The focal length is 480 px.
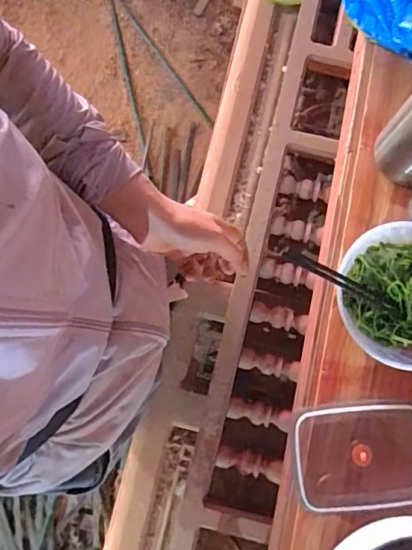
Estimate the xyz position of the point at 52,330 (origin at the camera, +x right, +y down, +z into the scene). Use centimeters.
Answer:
(-8.4, 2.9, 27.6)

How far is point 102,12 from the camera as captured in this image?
149.7 cm

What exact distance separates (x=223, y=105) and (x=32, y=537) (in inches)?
44.60

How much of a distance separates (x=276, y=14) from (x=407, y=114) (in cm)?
51.0

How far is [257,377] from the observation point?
2.883ft

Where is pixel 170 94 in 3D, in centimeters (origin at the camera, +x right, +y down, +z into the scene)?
(-11.1, -57.0, 145.7)

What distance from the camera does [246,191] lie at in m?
0.916

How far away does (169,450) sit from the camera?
34.49 inches

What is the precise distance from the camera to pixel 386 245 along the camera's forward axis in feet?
2.127

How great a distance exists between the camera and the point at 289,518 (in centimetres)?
66.3

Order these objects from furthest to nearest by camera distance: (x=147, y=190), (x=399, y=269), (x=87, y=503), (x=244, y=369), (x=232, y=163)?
(x=87, y=503) > (x=232, y=163) > (x=244, y=369) > (x=399, y=269) > (x=147, y=190)

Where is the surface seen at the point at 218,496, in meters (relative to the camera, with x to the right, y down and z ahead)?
(0.024, 0.364, 0.857)

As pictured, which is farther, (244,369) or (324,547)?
(244,369)

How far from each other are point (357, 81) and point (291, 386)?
544 millimetres

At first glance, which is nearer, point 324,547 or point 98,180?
point 98,180

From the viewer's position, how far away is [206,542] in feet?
2.843

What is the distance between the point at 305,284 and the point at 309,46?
467 mm

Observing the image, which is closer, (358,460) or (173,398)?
(358,460)

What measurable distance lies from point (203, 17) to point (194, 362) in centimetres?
114.7

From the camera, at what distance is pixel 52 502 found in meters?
1.308

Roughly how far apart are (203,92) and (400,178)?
940 mm

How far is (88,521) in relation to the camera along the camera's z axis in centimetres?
131.0

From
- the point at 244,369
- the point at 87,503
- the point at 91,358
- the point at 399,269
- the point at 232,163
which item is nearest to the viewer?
the point at 91,358
